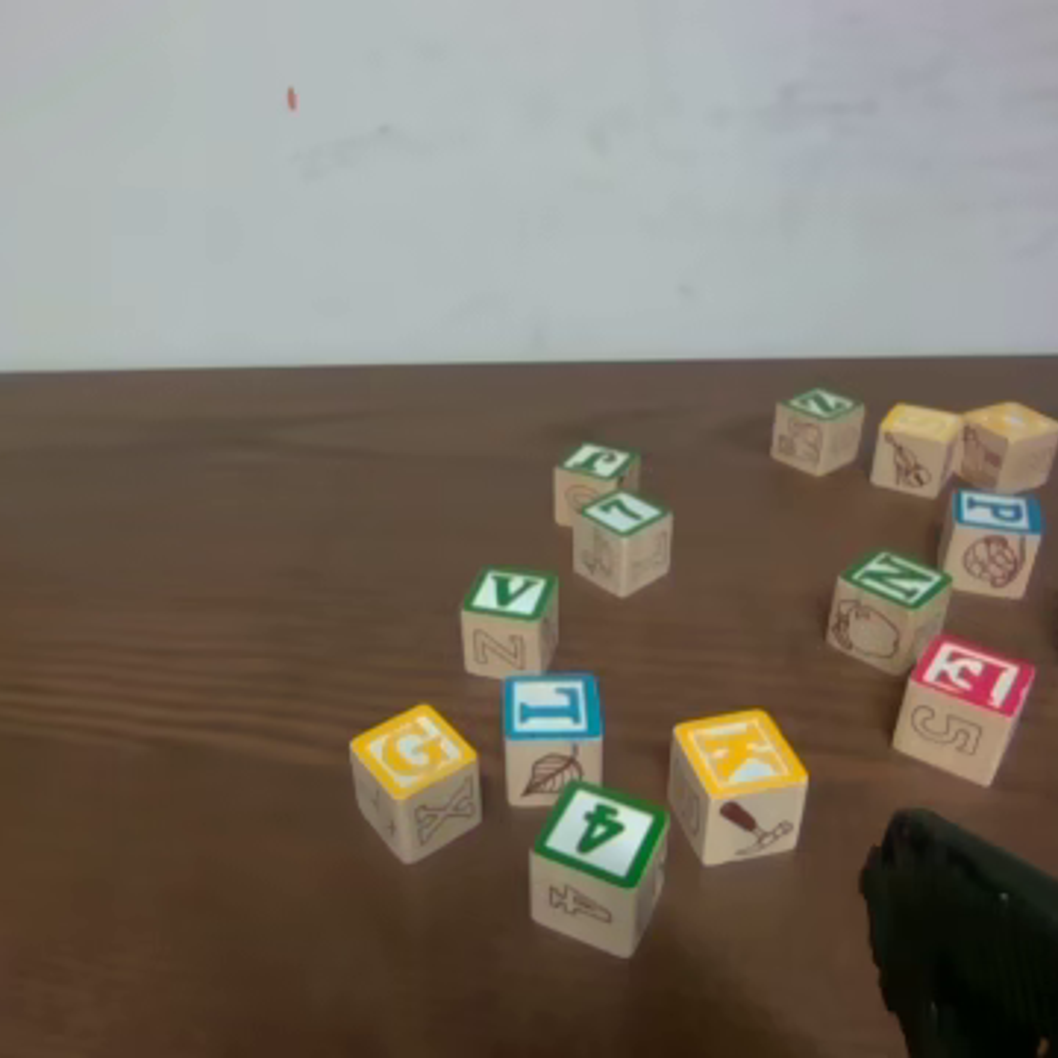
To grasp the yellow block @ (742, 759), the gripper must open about 3 centimeters.
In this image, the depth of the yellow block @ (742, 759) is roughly 28 centimeters.
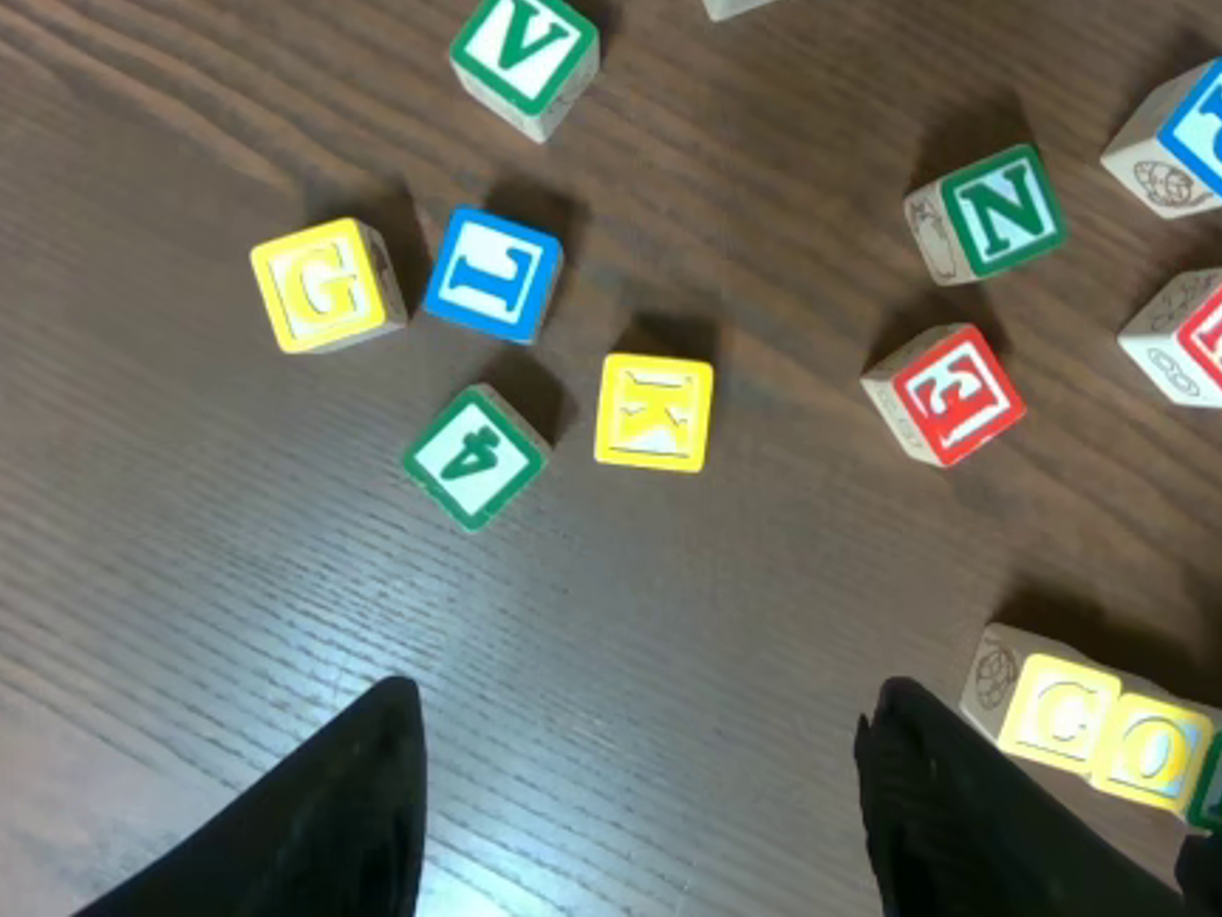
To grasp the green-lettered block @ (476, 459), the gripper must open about 3 centimeters.
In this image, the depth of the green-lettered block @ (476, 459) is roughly 25 centimeters.
